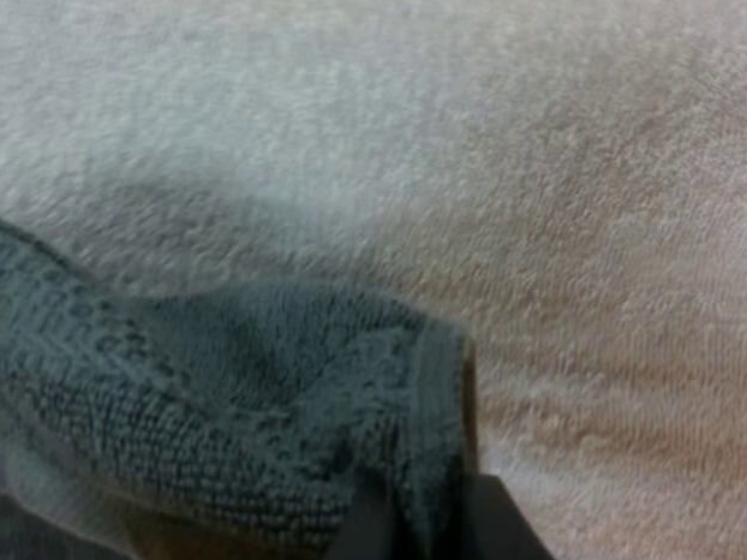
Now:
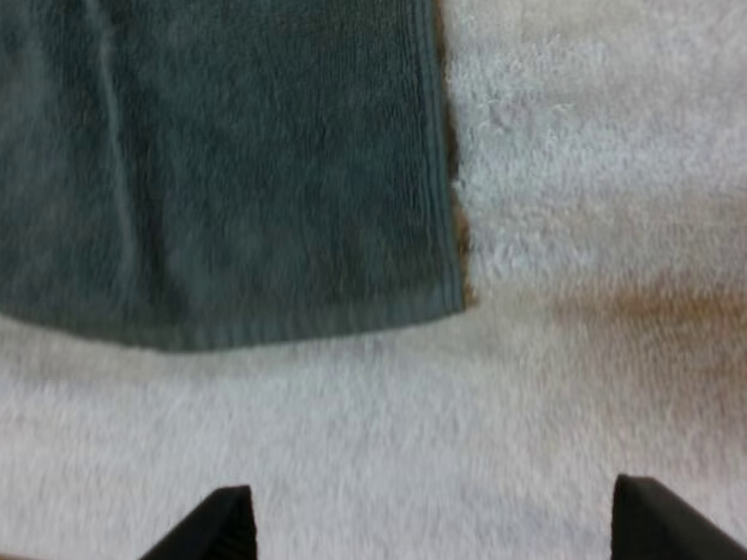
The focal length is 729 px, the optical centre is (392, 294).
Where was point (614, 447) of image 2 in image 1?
out of view
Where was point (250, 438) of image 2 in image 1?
out of view
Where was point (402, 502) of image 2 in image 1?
out of view
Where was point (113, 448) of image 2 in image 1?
out of view
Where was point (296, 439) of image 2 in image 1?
out of view
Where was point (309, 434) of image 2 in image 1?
out of view
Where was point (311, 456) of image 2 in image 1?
out of view
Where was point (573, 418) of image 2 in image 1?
out of view
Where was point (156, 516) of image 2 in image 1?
out of view
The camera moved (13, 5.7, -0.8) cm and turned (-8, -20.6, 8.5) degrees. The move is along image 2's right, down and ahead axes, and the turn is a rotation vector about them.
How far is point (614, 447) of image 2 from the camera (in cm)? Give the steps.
Match in image 1: out of view, so can't triangulate
Depth by eye ≈ 27.2 cm
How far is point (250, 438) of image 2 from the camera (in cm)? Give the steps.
Match in image 1: out of view, so can't triangulate
Depth by eye ≈ 33.6 cm
